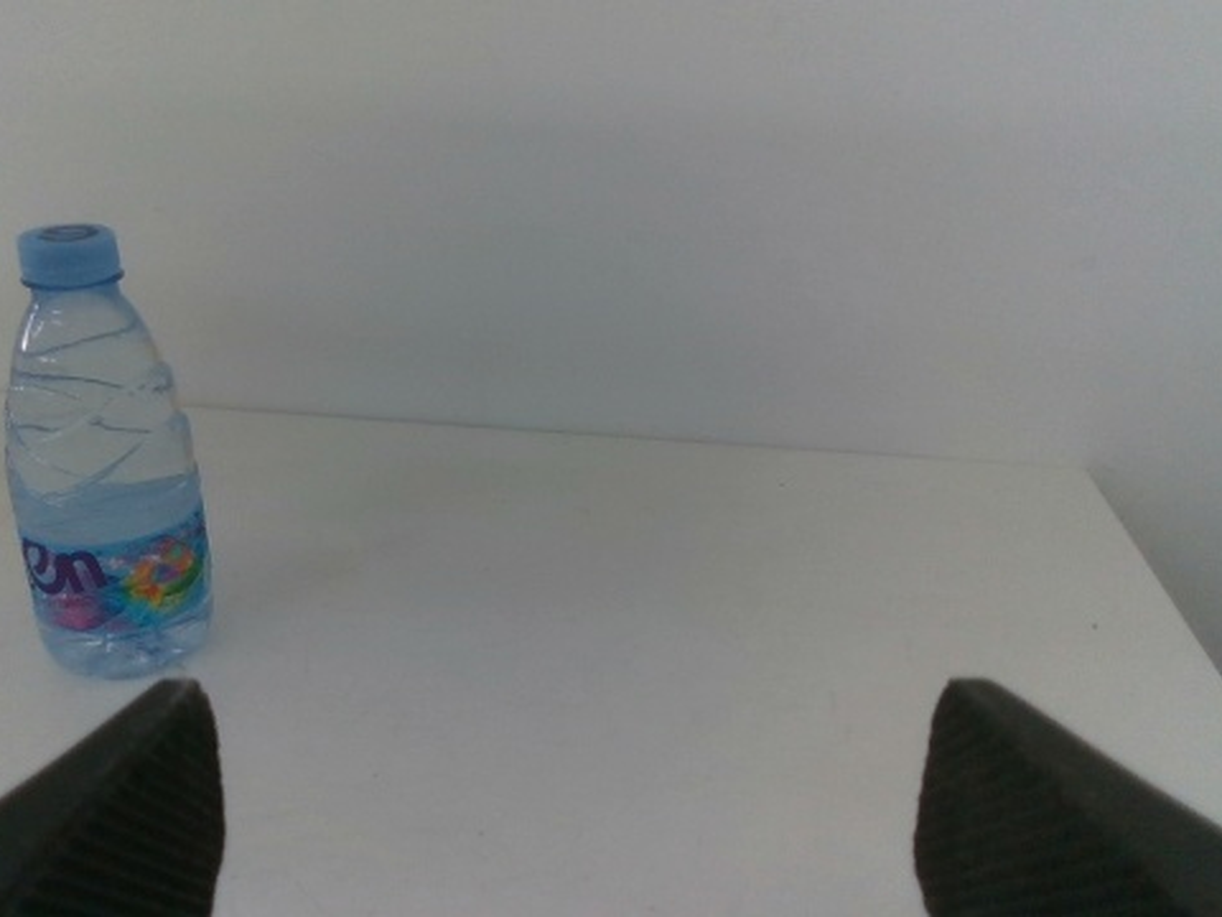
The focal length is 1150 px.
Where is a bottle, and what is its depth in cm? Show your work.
Position in the image: (95, 424)
Endpoints: (61, 224), (136, 674)
Size in the image = √((136 − 61)² + (674 − 224)²) = 456 px
Real size ≈ 16.7 cm
Depth = focal length × real size / size in the image = 1150 × 16.7 / 456 = 42.1 cm
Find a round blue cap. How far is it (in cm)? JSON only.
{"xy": [67, 253], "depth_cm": 38.2}
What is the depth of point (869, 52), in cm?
55.1
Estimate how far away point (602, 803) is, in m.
0.38
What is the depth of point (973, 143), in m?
0.56
